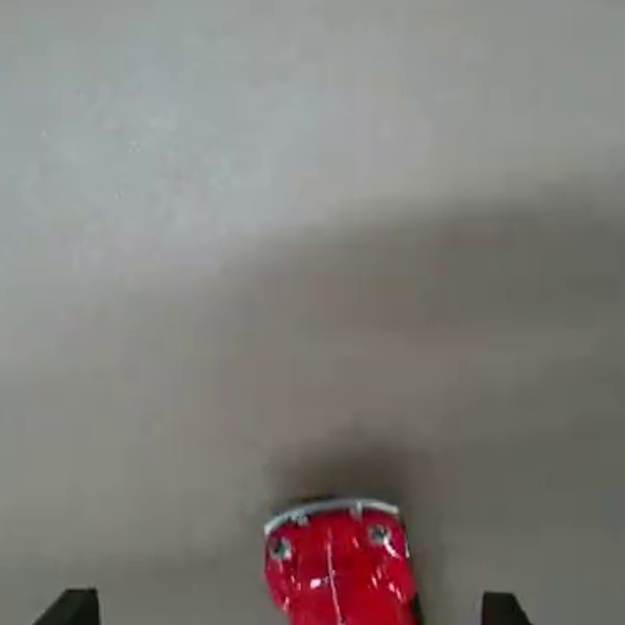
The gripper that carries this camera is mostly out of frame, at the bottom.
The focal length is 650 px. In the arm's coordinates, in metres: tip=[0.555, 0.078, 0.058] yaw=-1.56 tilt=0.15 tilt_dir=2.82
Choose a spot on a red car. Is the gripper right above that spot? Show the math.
Red car: at (338, 567)
Where the gripper would land: (311, 517)
Gap right in the image ≈ 0.009 m
Gap up in the image ≈ -0.011 m
Image right, in the arm's axes = (cos(yaw), sin(yaw)) = (cos(-1.56), sin(-1.56)) = (0.011, -1.000)
Image up, in the arm's axes = (-sin(yaw), cos(yaw)) = (1.000, 0.011)
Move = gap right × image right + gap up × image up = 0.009 × (0.011, -1.000) + (-0.011) × (1.000, 0.011) = (-0.011, -0.009) m
Goal = tip + move = (0.555, 0.078) + (-0.011, -0.009) = (0.544, 0.069) m
Distance to move = √((-0.011)² + (-0.009)²) = 0.014 m
Lined up (within 0.02 m)? 0.014 < 0.02, so yes
